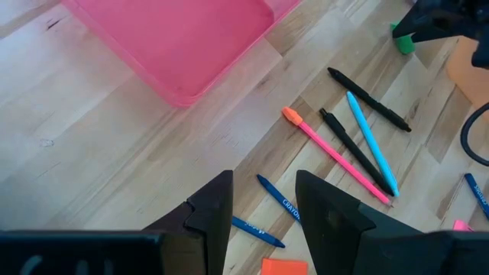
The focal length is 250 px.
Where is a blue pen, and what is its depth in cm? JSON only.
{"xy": [383, 163], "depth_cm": 31.1}
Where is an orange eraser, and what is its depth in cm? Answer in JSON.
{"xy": [291, 114], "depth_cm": 27.7}
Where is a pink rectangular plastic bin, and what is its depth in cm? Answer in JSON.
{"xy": [180, 39], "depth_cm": 25.4}
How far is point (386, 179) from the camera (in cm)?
31.2
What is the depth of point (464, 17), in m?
0.265
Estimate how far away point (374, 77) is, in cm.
32.9
